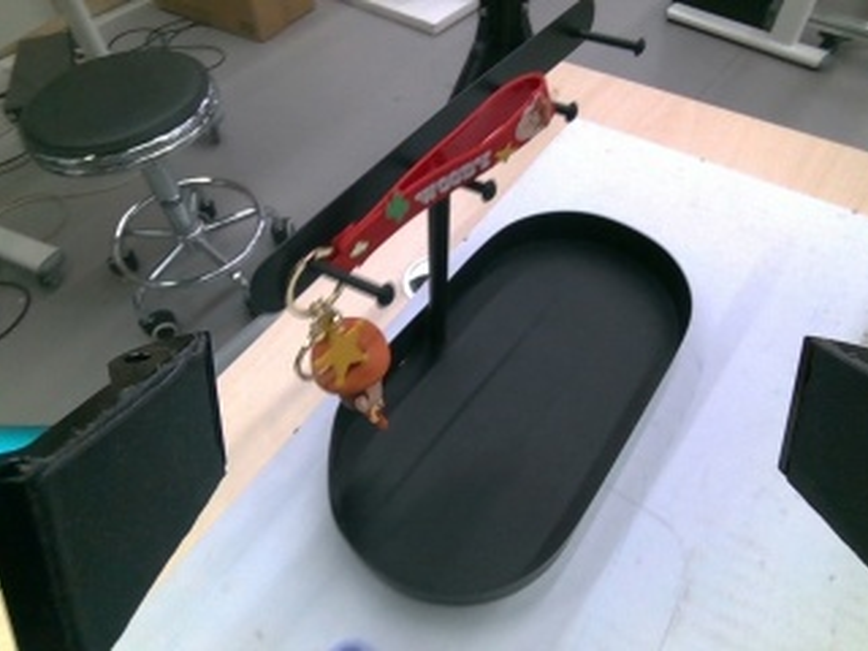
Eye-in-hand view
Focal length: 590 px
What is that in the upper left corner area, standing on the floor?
It's a round stool on wheels.
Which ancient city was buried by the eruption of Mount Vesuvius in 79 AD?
Pompeii
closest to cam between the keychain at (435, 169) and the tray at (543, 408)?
The keychain.
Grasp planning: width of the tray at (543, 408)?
Around 15.5 centimetres.
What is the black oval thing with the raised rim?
It's a shallow tray at the base of a stand with pegs.
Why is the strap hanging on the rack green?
It's mostly red, not green.
